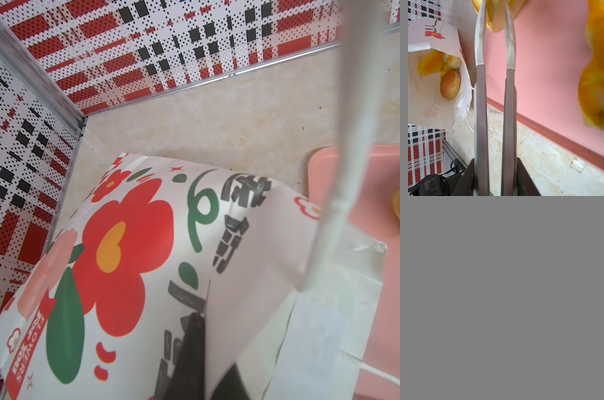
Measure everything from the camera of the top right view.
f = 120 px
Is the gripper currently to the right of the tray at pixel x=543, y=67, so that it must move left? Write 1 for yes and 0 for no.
0
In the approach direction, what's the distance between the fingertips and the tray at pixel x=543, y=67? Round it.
0.11 m.
